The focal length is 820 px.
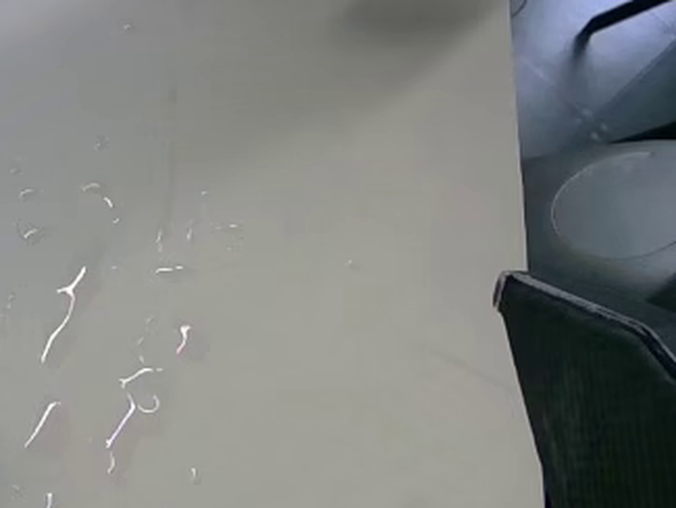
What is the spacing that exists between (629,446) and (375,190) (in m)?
0.129

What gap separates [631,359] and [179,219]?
4.49 inches

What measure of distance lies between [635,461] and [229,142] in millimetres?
134

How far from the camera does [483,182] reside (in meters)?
0.217

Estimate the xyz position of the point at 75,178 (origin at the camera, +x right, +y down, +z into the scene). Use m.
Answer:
(-0.056, -0.016, 0.169)

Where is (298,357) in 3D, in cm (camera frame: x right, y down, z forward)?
(-0.8, 2.0, 16.3)

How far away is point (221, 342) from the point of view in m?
0.158

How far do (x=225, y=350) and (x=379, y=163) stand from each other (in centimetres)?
7.1

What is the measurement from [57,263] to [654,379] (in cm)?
11.6

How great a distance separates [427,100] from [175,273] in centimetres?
9.7

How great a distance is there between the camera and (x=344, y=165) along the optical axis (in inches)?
7.90

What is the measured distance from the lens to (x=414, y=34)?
0.243 meters

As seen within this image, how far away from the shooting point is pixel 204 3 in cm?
21.8

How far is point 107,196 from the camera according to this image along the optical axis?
0.553ft

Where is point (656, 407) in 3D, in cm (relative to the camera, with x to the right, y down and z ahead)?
(2.6, 1.3, 7.3)

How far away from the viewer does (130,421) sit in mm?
142

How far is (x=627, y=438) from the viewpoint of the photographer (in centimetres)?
7.6

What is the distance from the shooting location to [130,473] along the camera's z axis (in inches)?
5.38
